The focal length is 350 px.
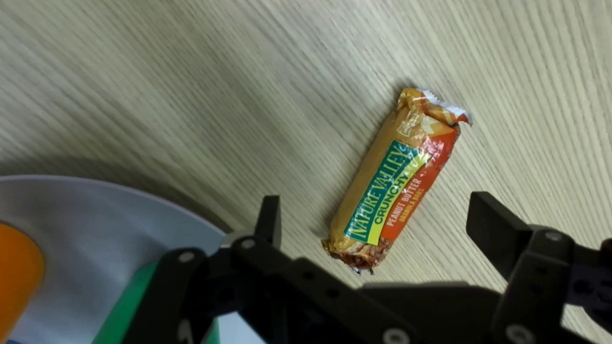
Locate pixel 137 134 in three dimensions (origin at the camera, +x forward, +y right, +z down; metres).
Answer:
(0.196, -0.096, -0.019)

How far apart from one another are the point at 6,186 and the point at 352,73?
0.647 feet

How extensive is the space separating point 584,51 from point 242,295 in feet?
0.81

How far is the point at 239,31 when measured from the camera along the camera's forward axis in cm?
18.2

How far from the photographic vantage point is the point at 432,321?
0.08 metres

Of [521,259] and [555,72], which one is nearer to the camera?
[521,259]

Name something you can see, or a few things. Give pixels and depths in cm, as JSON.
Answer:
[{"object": "table", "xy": [230, 96], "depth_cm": 19.5}, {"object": "granola bar", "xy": [392, 186], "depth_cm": 20.5}]

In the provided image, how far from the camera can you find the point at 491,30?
20.2 cm

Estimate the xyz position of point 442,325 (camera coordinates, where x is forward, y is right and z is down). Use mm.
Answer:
(80, 31, 36)

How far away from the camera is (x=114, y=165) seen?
20.1 centimetres

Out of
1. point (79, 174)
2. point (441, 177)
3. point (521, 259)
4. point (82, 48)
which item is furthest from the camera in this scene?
point (441, 177)

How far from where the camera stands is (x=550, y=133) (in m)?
0.24

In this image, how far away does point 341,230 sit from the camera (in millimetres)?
218

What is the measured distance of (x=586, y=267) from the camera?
0.345 ft

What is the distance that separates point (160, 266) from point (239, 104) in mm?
116

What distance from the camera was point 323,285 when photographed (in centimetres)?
8.5

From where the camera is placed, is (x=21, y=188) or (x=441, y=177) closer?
(x=21, y=188)

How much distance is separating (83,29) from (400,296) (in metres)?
0.19
